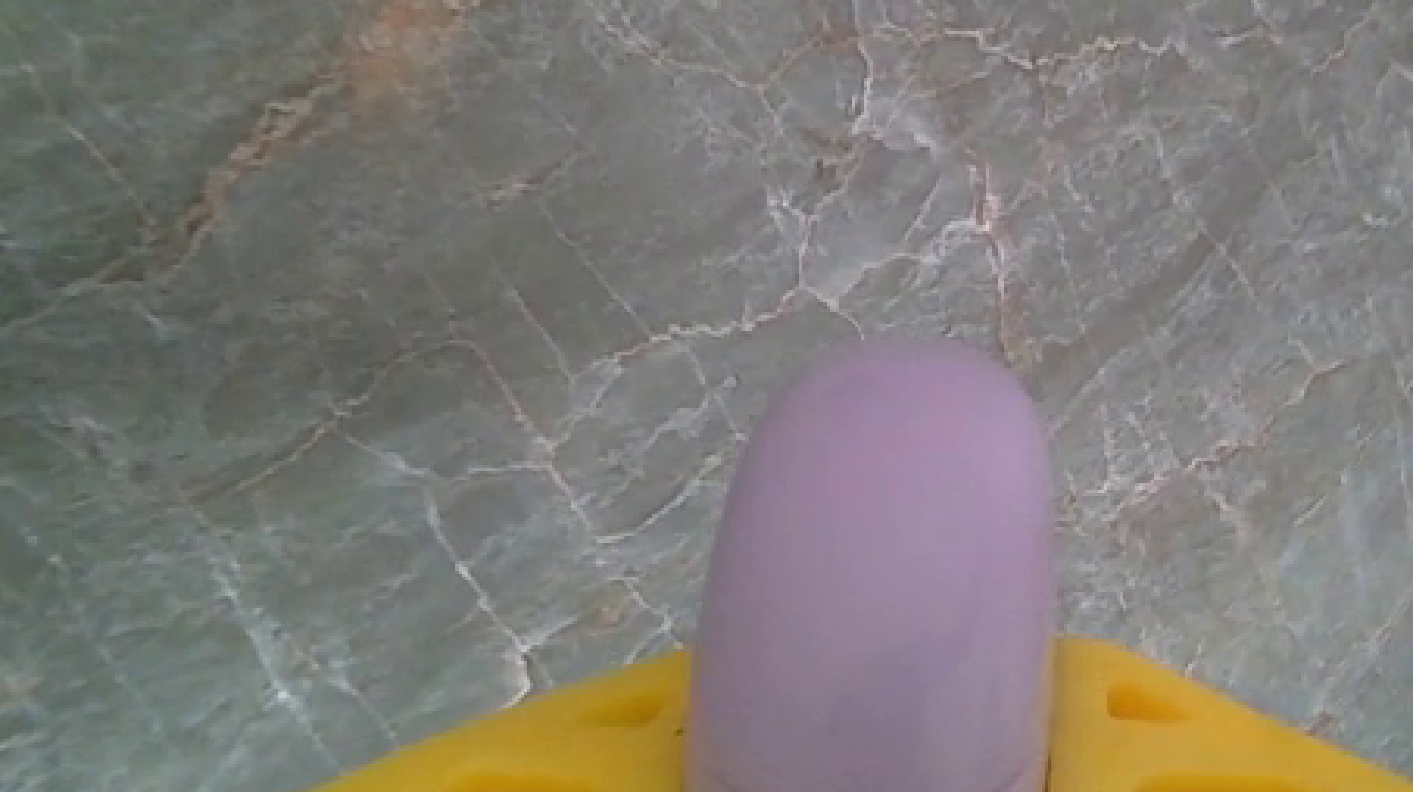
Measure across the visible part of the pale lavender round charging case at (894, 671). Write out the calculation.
True span ≈ 2.0 cm
Edges: (694, 671), (1049, 671)
Span in pixels = 1049 - 694 = 355 px
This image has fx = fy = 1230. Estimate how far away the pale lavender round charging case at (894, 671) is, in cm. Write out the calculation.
Depth = focal length · true span / span in pixels = 1230 · 2.0 / 355 = 6.9 cm
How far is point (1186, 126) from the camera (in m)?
0.20
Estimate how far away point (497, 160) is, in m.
0.14
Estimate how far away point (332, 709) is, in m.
0.13
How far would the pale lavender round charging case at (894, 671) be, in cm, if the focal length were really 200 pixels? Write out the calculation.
Depth = focal length · true span / span in pixels = 200 · 2.0 / 355 = 1.1 cm
